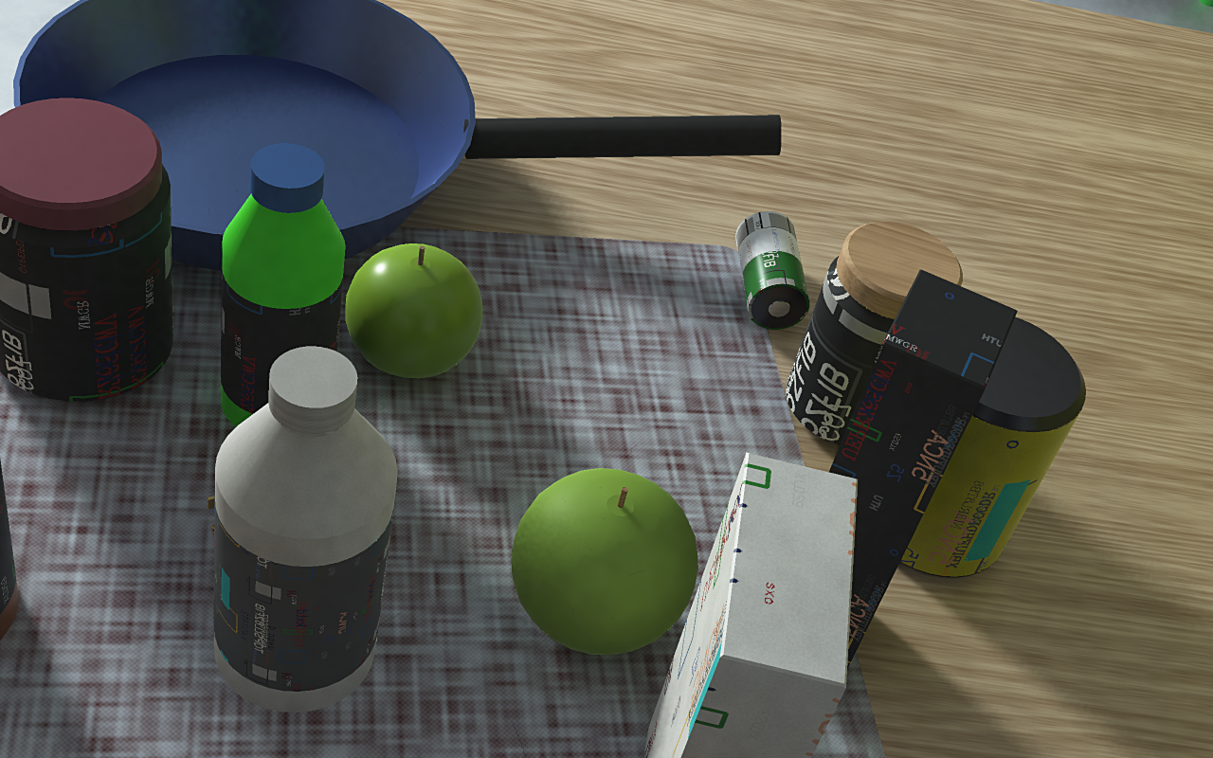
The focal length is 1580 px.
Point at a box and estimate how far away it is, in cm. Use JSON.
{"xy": [913, 424], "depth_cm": 58.1}
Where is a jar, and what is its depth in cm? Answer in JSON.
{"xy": [82, 250], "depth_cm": 65.9}
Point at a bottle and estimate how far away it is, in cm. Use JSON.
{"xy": [301, 538], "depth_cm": 55.7}
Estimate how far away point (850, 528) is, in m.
0.52
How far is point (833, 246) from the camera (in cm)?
91.1
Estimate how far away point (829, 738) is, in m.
0.67
